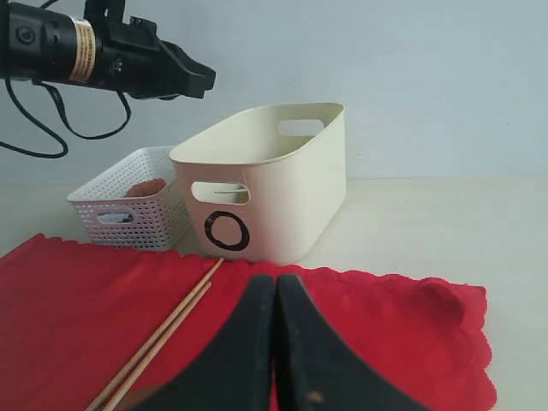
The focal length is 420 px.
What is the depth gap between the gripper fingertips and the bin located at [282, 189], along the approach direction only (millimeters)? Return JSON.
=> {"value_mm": 305}
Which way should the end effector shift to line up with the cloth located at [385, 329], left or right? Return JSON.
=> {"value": "right"}
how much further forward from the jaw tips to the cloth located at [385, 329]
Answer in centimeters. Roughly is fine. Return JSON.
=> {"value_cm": 19}
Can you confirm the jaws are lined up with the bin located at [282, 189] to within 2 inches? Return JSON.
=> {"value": false}
